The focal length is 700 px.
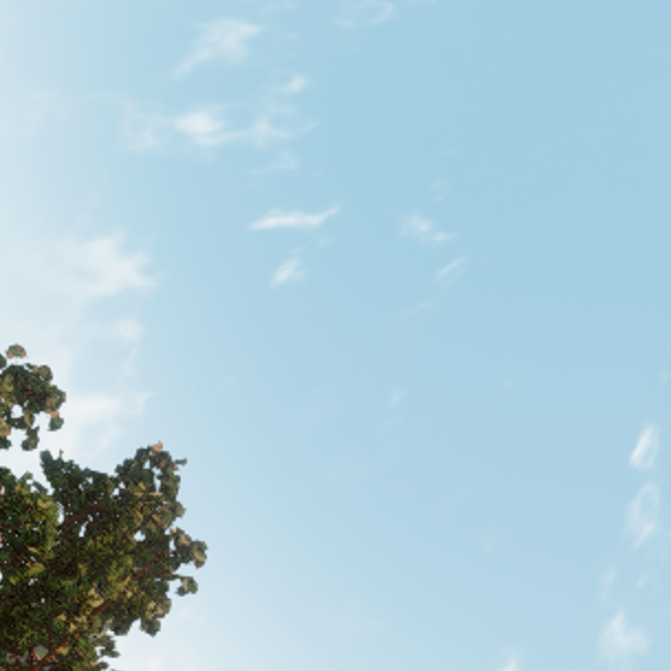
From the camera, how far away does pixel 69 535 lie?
42500 mm

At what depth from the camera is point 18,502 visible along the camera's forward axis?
35.0 metres

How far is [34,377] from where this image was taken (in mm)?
41287

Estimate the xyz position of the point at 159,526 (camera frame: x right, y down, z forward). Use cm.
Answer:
(-1366, 1480, 5052)

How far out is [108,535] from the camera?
41.7 meters

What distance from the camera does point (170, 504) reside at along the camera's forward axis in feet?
164

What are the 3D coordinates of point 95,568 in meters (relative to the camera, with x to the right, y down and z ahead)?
(-16.47, 15.98, 43.89)

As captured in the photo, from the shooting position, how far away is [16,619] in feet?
121

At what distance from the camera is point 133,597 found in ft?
143

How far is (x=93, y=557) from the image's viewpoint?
39.8 m

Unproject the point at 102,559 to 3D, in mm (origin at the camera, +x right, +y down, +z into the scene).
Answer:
(-14641, 14054, 40249)

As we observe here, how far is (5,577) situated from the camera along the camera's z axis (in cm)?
3657
